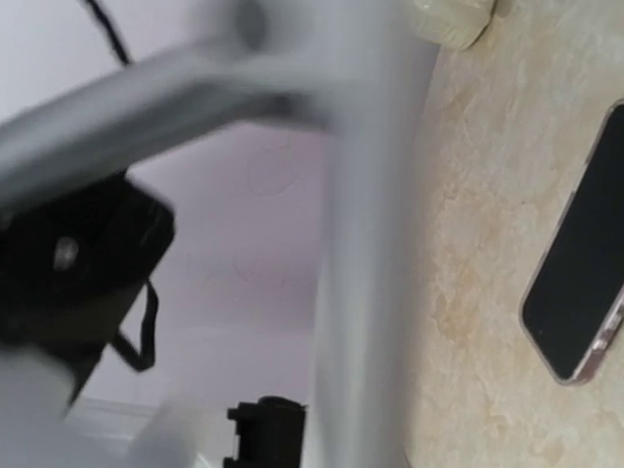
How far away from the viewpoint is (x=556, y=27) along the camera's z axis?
389mm

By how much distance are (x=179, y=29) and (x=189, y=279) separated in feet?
0.977

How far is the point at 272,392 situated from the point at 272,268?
19.2 cm

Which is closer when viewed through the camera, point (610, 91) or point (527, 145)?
point (610, 91)

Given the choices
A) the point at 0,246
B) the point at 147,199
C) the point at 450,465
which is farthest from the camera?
the point at 450,465

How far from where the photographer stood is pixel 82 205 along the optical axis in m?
0.176

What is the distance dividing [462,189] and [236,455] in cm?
30.0

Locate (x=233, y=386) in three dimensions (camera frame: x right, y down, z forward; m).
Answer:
(-0.108, 0.208, 0.805)

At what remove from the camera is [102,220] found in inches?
7.00

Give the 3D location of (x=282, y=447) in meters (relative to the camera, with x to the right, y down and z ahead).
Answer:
(-0.026, 0.190, 0.519)

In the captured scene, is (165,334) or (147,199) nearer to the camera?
(147,199)

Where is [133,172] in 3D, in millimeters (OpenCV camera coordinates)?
(-205, -70, 671)

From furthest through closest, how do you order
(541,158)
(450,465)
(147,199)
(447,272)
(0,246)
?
(447,272), (450,465), (541,158), (147,199), (0,246)

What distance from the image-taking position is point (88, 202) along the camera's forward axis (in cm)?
17.8

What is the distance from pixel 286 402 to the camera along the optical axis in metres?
0.547

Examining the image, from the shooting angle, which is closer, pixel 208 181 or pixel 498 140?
pixel 498 140

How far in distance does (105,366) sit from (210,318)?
15.6 cm

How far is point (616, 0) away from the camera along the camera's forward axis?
32.3 centimetres

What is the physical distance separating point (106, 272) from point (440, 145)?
0.458 metres

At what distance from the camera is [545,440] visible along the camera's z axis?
12.89 inches

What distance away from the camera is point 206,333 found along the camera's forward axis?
2.513 feet

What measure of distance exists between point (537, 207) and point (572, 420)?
142mm

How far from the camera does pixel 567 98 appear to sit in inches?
14.42
